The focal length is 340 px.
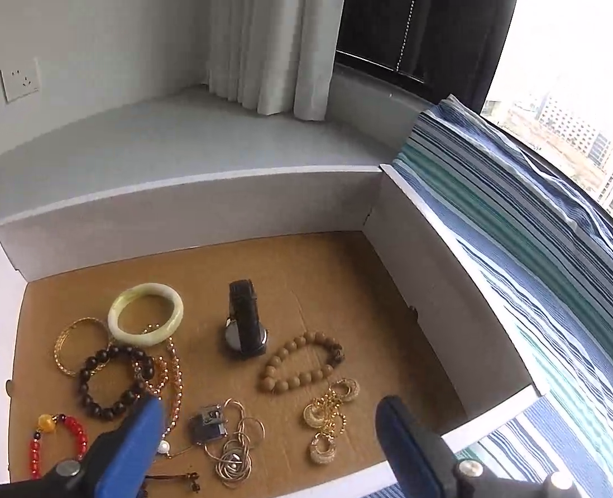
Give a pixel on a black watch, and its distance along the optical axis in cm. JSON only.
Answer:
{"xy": [245, 326], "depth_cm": 27.2}

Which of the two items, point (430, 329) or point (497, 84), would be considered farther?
point (497, 84)

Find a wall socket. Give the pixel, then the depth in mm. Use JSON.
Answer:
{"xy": [20, 80], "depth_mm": 498}

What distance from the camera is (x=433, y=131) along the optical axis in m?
0.57

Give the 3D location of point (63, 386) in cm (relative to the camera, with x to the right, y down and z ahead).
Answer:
(-19.7, 10.6, 21.4)

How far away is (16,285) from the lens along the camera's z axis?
0.864 ft

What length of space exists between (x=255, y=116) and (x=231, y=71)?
0.14 meters

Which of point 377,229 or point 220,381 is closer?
point 220,381

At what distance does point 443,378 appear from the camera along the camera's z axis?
31.9cm

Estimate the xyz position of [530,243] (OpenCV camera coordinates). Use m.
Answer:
(0.375, -0.023, 0.490)

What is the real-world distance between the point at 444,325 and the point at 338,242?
16.8cm

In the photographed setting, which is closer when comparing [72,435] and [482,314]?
[72,435]

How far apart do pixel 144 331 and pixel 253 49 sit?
2.030 feet

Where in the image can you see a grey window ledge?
(172, 140)

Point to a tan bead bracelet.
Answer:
(301, 361)

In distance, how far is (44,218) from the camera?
0.840 feet

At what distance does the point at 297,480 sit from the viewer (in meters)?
0.22

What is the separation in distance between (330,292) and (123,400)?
0.774 ft

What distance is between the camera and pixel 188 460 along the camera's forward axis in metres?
0.21

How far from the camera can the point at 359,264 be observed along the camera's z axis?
413mm

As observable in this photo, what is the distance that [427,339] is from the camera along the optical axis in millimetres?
352

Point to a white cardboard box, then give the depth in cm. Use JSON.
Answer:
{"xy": [185, 200], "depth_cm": 33.0}
